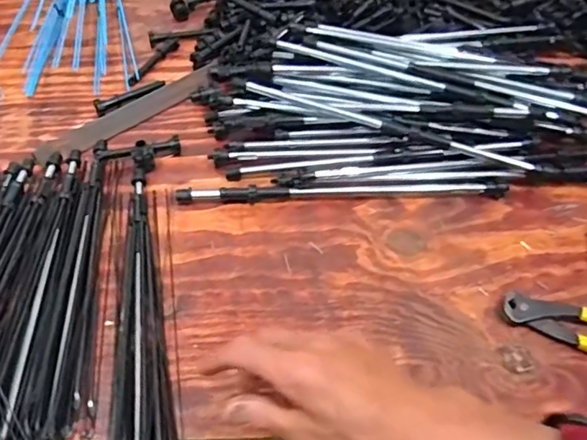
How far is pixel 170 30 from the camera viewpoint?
75.5 cm

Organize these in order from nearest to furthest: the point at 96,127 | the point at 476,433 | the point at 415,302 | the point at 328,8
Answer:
the point at 476,433, the point at 415,302, the point at 96,127, the point at 328,8

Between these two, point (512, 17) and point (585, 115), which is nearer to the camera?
point (585, 115)

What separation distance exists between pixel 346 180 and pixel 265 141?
100 mm

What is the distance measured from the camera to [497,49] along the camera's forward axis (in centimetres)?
68.9

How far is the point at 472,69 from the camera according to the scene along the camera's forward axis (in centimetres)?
66.7

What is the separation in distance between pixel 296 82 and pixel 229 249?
22.8cm

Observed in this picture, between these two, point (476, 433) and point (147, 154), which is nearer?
point (476, 433)

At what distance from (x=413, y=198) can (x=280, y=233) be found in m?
0.15

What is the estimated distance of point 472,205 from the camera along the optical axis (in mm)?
609

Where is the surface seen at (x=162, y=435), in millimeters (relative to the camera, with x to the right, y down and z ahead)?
(-106, 171, 435)

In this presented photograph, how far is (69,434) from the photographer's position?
0.43 metres

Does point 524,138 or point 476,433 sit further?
point 524,138

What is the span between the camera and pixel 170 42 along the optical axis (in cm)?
71.8

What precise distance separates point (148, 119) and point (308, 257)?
0.865 feet

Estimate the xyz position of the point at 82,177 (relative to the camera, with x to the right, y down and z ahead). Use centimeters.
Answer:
(-23.4, -4.7, 58.2)

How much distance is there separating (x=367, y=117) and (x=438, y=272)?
184 millimetres

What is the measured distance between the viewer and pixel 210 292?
0.52m

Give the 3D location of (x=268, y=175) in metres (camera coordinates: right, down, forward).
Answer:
(-0.030, -0.049, 0.599)

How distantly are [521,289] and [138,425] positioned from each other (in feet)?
1.20

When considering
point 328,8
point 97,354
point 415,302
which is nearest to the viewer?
point 97,354

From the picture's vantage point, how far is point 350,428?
0.34m

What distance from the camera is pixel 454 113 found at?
24.29 inches
